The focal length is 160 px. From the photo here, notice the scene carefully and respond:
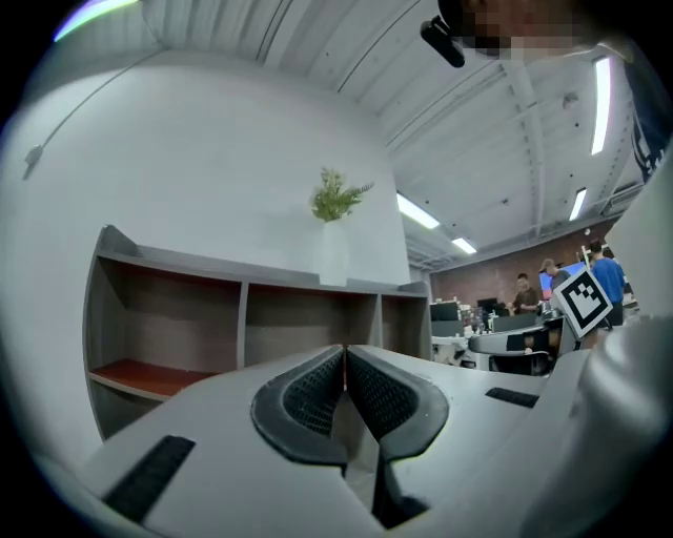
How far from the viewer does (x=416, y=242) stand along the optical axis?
12.341 ft

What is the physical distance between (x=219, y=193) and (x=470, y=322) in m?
3.064

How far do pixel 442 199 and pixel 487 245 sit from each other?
118.54 inches

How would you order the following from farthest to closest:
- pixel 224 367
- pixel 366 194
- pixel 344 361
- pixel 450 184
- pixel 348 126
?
pixel 450 184
pixel 348 126
pixel 366 194
pixel 224 367
pixel 344 361

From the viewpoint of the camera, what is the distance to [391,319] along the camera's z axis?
588 mm

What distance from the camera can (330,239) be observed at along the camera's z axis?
0.394 metres

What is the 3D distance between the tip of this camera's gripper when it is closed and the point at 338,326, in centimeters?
37.6

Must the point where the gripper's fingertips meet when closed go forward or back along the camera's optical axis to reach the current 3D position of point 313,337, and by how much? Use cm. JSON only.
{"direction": "forward", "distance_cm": 30.8}

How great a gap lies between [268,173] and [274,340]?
511 millimetres

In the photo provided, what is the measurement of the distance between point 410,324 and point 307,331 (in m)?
0.397

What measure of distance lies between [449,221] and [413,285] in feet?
10.253

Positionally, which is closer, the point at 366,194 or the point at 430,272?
the point at 366,194

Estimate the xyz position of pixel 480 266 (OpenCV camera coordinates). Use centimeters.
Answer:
(414.8, -3.8, 385.3)

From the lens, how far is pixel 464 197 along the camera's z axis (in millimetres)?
2094

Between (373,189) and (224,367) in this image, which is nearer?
(224,367)

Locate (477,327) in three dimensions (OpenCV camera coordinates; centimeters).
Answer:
(207.6, 90.7, 188.4)

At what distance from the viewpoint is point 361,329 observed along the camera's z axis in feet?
1.424

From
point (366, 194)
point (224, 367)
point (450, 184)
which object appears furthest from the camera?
point (450, 184)

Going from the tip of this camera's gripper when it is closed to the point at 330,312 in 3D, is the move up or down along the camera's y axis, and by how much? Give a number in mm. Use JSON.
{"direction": "down", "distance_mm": 81}

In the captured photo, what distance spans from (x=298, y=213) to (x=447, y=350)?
3.286m

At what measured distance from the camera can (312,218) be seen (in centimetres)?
51.1

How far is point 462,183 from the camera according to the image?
1839 mm

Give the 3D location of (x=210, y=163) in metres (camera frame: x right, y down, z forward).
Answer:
(-0.400, -0.322, 0.356)

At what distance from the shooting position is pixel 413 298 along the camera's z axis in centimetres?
57.7

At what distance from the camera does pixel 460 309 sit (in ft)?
7.185

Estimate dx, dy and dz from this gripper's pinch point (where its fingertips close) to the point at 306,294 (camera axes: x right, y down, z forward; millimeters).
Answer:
(-100, 20, 308)

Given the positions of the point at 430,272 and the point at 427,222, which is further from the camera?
the point at 430,272
